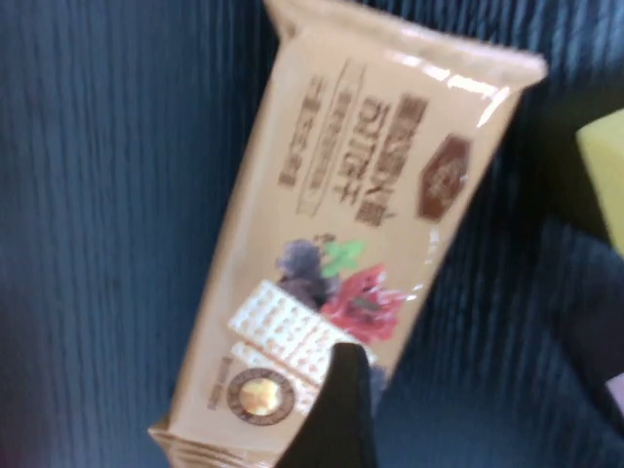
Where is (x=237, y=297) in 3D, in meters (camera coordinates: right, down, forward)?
(-0.018, 0.014, 0.145)

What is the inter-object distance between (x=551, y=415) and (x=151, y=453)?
0.405 ft

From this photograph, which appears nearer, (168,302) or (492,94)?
(492,94)

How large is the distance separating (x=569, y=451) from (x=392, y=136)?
11.3 cm

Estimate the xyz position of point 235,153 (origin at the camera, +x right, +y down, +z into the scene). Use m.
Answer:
(-0.019, -0.023, 0.151)

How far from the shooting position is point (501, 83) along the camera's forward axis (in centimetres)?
12.3

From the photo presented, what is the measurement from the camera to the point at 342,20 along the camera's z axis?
0.401 feet

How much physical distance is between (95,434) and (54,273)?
58 millimetres

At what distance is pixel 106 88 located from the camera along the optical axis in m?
0.148

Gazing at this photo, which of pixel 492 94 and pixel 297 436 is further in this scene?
pixel 492 94

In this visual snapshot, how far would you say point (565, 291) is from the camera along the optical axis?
6.16 inches

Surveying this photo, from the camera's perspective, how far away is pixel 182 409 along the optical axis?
0.160m

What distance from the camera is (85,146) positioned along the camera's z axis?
154mm

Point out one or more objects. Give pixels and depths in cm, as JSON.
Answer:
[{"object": "brown biscuit packet", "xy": [341, 234], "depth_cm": 13.6}]

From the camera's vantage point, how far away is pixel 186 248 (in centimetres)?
16.3

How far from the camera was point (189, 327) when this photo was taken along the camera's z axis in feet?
0.565

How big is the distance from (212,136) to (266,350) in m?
0.056
